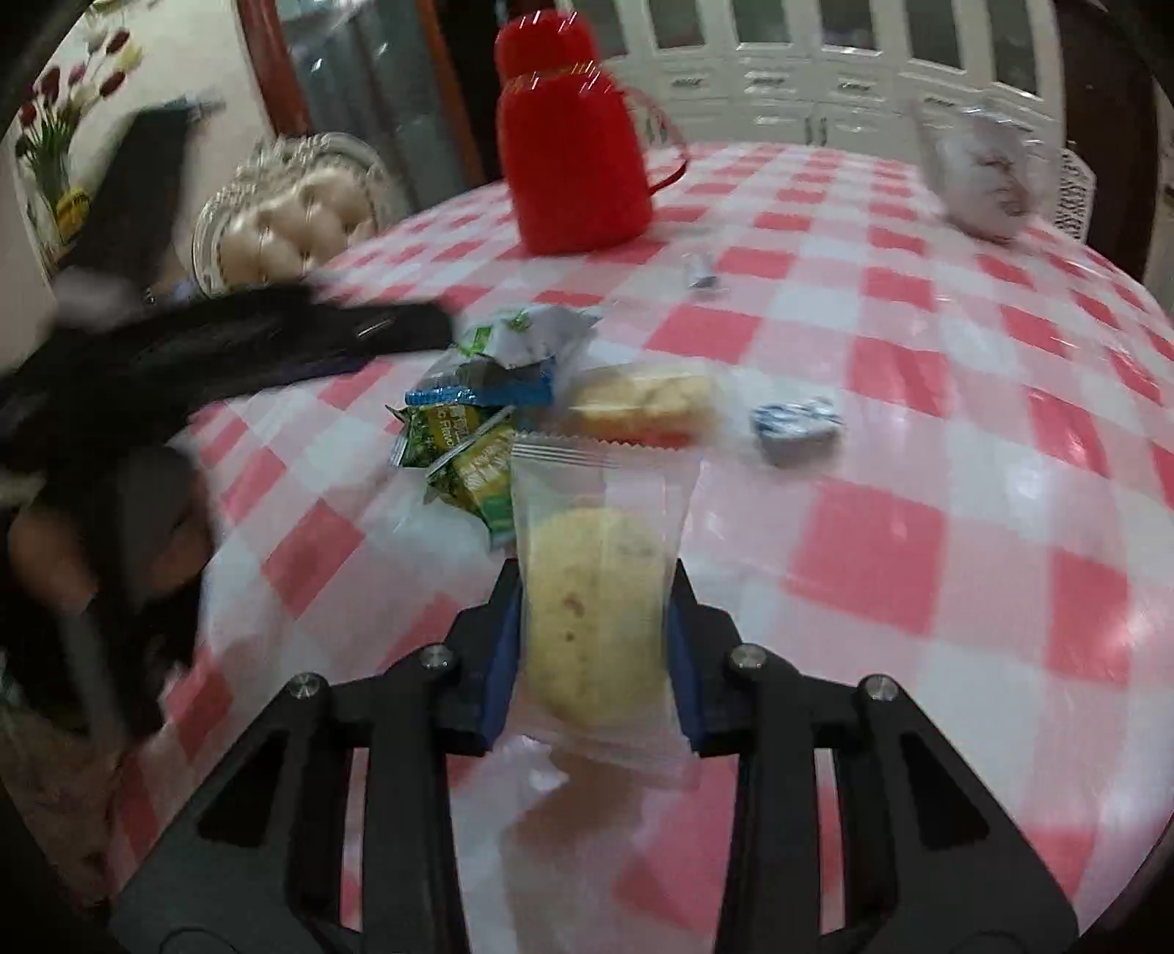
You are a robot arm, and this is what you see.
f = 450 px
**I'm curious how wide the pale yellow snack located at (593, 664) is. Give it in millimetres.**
The pale yellow snack located at (593, 664): about 31 millimetres.

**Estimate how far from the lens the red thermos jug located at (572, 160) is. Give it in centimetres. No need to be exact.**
The red thermos jug located at (572, 160) sits about 32 centimetres away.

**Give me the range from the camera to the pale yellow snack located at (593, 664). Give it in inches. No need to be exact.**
Looks like 4 inches.

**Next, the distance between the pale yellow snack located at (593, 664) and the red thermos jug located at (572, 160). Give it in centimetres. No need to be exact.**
~37 centimetres

